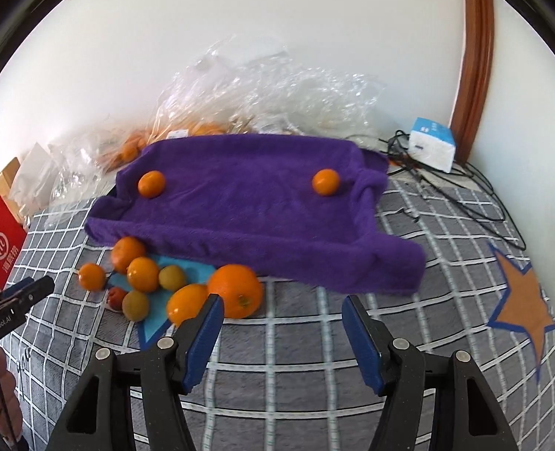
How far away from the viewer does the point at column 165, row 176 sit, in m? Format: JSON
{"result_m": 0.313}
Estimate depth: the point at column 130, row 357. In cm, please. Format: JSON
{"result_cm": 6.3}
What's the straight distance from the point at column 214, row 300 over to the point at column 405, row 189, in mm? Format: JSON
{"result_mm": 278}
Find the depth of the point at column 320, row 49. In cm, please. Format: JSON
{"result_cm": 34.2}
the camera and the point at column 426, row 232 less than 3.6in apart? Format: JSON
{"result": false}
